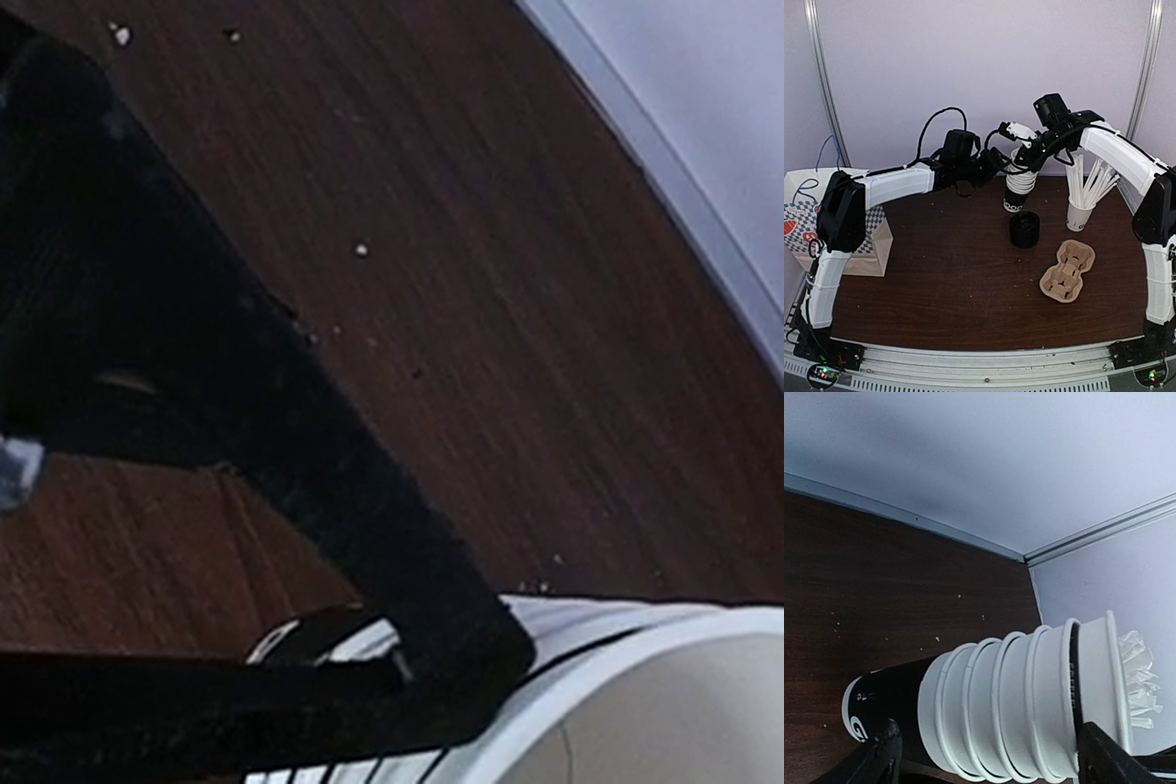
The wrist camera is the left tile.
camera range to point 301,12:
15.8in
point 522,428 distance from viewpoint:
14.3in
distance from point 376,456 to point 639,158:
14.7in
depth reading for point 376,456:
3.1in
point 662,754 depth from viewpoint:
5.6in
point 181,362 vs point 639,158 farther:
point 639,158
